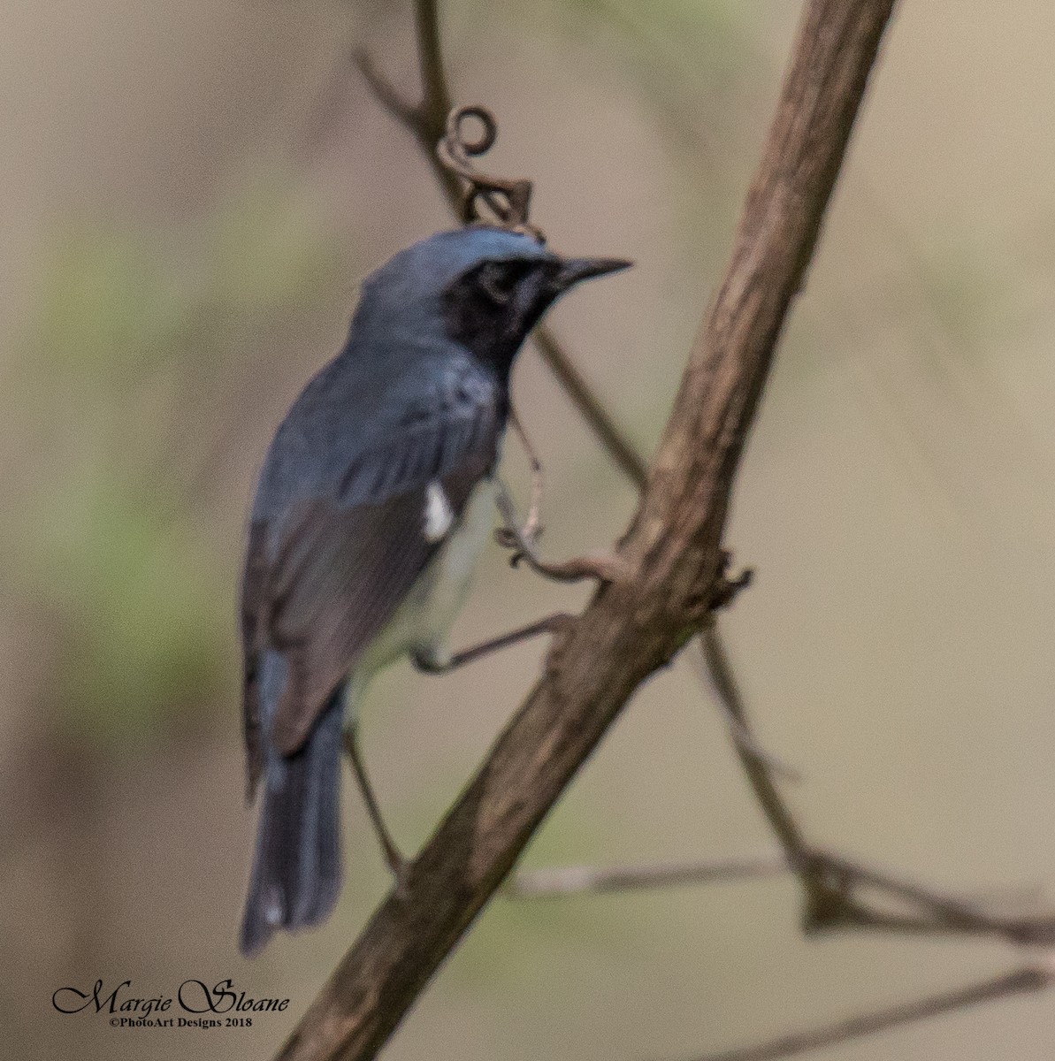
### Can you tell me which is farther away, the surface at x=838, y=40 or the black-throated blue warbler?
the black-throated blue warbler

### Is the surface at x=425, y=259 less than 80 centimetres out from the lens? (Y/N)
Y

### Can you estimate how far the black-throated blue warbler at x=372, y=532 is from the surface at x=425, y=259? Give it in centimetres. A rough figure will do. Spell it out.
five centimetres

